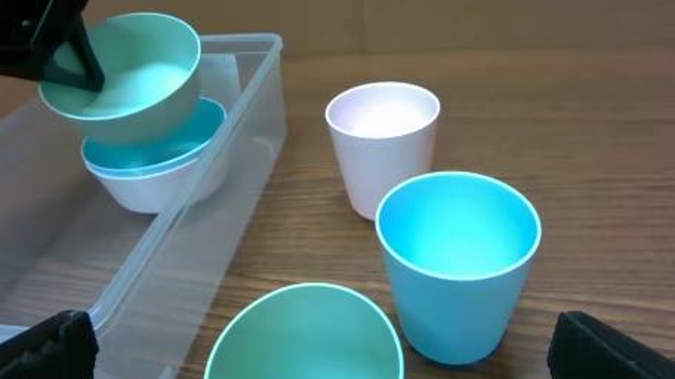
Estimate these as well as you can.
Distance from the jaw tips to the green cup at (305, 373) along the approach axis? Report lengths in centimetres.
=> 9.6 cm
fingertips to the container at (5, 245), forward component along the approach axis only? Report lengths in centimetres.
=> 21.9 cm
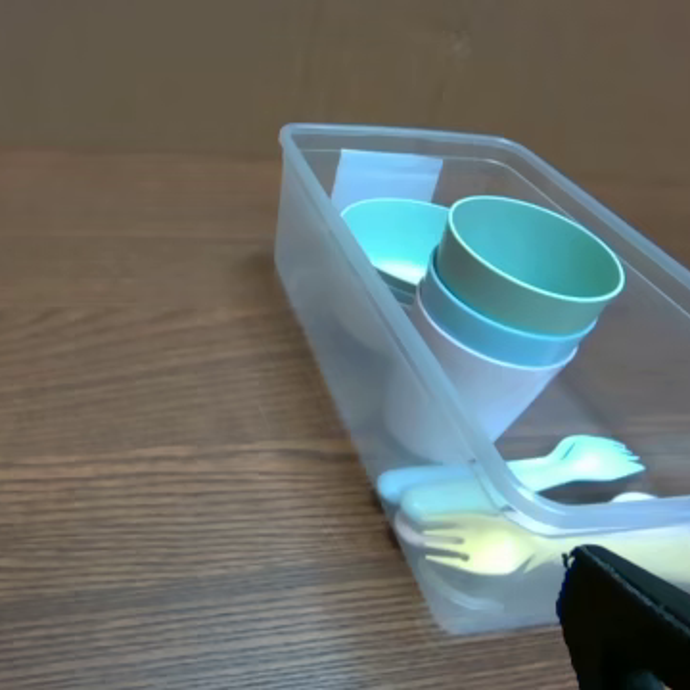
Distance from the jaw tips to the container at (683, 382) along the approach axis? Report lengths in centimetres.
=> 21.2 cm
